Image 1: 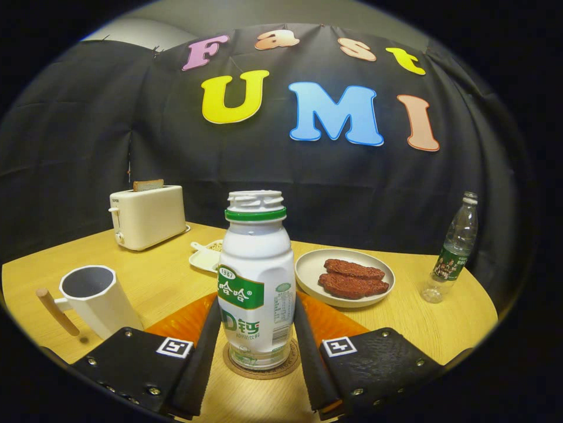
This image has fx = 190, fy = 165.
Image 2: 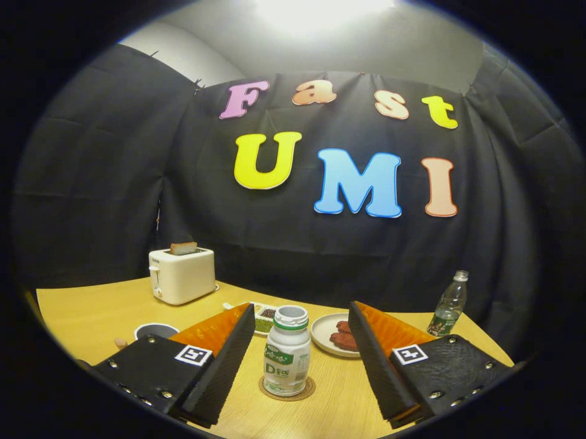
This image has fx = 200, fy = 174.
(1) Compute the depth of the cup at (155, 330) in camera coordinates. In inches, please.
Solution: 8.5 inches
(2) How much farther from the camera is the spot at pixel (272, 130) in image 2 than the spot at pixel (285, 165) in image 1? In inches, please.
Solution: 8.6 inches
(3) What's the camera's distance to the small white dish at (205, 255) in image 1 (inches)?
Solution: 16.0 inches
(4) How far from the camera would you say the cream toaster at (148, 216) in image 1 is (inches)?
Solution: 17.8 inches
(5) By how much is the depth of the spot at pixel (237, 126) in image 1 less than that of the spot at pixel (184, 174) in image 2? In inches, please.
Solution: 14.1 inches
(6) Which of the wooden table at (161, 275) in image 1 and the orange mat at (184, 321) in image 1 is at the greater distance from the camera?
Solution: The wooden table
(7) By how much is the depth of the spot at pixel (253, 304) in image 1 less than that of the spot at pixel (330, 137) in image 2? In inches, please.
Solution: 29.6 inches
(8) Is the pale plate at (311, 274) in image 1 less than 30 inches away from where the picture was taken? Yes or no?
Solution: Yes
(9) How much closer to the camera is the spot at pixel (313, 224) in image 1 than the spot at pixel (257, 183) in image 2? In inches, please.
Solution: 6.9 inches
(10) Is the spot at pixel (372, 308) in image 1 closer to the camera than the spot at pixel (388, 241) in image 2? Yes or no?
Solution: Yes
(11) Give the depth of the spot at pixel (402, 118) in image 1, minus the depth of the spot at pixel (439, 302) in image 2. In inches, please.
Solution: 11.2 inches
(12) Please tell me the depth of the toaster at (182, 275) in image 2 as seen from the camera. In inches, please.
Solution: 21.3 inches
